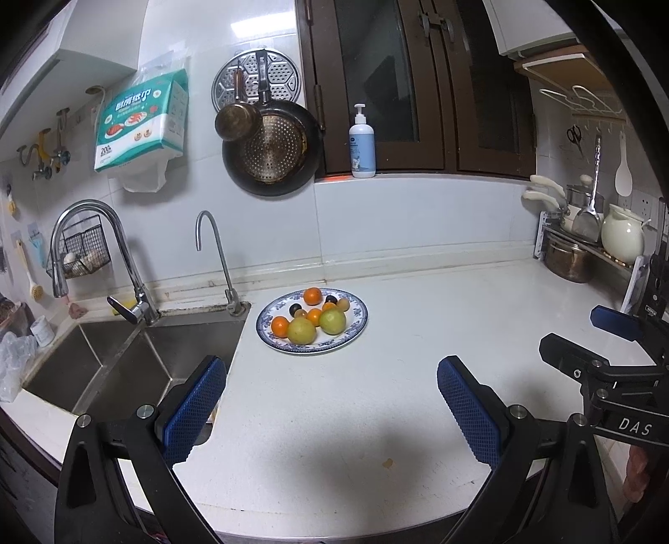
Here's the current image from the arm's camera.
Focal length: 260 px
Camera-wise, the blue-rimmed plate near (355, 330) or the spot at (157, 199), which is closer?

The blue-rimmed plate near (355, 330).

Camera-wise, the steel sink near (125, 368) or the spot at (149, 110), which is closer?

The spot at (149, 110).

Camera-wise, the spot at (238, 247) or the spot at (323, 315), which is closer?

The spot at (323, 315).

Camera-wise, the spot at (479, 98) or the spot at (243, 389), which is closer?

The spot at (243, 389).

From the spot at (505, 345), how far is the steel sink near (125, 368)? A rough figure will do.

81 cm.

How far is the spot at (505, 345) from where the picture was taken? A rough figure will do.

37 cm.

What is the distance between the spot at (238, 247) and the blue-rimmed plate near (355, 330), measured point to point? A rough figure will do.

37 cm.

